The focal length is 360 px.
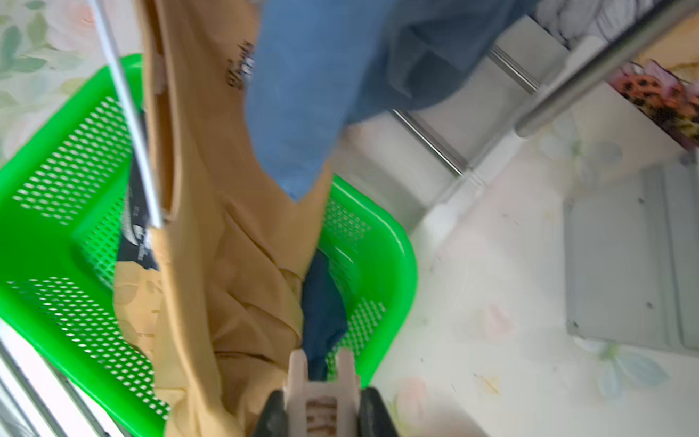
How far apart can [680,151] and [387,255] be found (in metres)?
0.468

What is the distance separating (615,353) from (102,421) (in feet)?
1.901

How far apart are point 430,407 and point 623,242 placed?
0.258 meters

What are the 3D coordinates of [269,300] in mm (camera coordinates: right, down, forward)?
(-71, 66, 310)

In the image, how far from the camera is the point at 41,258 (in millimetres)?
343

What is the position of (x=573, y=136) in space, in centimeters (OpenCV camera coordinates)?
(30.2, -10.6, 50.8)

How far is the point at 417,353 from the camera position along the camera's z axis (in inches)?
16.63

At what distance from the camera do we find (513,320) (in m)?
0.446

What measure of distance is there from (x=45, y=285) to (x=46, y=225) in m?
0.060

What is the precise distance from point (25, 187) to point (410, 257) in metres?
0.368

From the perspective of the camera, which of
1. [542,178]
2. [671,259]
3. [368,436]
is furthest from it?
[542,178]

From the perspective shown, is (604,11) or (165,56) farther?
(604,11)

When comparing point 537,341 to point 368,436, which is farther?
point 537,341

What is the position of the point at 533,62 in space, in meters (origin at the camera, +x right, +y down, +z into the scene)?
(0.259, -0.208, 0.522)

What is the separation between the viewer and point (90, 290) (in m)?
0.369

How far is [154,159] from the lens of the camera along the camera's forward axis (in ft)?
0.496

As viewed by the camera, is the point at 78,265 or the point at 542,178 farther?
the point at 542,178

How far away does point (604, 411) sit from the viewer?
0.440 metres

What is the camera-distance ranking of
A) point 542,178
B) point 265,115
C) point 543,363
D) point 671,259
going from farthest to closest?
point 542,178, point 543,363, point 671,259, point 265,115

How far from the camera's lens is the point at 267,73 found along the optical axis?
131mm

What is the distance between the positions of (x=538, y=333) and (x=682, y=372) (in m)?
0.174

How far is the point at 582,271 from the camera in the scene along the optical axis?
0.443 metres

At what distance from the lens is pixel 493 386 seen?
1.402 feet
